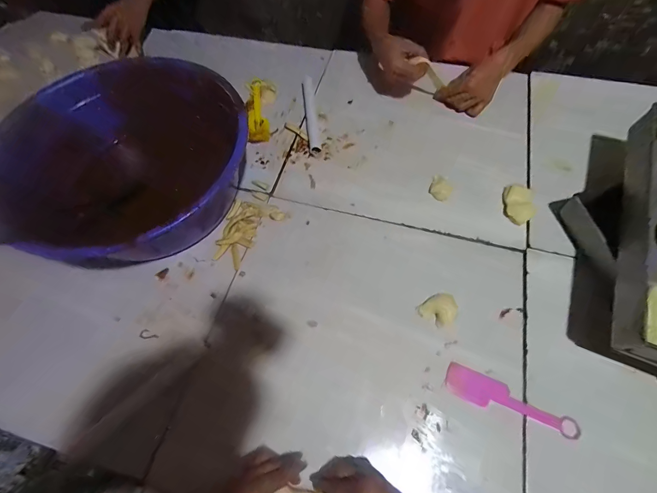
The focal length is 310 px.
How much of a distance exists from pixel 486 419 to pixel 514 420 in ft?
0.130

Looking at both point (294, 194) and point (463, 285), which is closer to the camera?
point (463, 285)

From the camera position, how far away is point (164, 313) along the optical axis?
536 millimetres

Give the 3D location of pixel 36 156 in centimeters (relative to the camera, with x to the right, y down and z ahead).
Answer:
(-53.9, -16.7, 57.9)

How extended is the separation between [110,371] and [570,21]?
1.496 m

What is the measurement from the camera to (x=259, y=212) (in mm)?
610

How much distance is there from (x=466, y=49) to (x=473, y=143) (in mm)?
285

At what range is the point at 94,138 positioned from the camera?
2.167 feet

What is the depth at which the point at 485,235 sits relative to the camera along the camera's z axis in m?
0.595

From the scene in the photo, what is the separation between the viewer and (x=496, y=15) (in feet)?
2.373

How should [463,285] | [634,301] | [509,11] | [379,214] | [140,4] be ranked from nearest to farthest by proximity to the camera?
[634,301] → [463,285] → [379,214] → [509,11] → [140,4]

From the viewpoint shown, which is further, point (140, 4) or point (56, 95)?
point (140, 4)

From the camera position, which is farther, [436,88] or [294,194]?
[436,88]

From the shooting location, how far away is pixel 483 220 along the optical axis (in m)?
0.608

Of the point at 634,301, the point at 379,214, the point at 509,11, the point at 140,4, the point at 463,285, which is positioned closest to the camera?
the point at 634,301

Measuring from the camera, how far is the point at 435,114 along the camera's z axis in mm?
709

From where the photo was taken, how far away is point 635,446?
1.585ft

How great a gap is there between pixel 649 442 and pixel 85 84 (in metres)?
1.144

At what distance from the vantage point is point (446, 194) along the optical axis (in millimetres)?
624

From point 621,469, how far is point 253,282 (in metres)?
0.659

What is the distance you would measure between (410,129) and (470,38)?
0.296 metres

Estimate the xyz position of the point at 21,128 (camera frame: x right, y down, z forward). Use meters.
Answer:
(-0.535, -0.206, 0.546)

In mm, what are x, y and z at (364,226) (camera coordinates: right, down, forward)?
(68, -38, 588)
